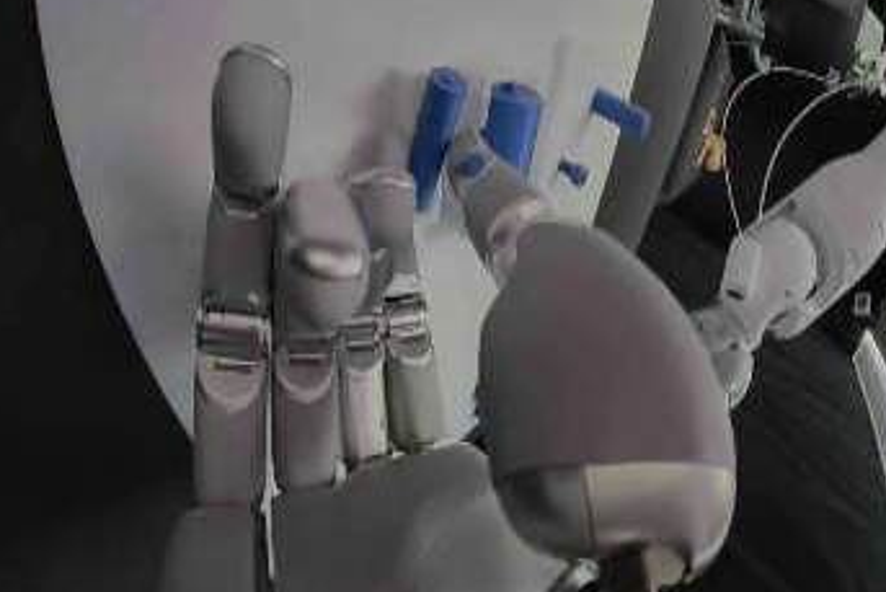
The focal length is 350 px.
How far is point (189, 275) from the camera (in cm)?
10.3
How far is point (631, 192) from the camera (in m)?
0.458
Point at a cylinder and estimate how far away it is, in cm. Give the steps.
Pixel: (512, 117)
Edges: (487, 119), (537, 132)
Apparent size = sqrt((537 - 487)^2 + (132 - 119)^2) = 52 px
Actual size: about 2.3 cm
Distance from the camera = focal length * actual size / apparent size = 350 * 2.3 / 52 = 15.5 cm
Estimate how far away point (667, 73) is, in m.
0.377
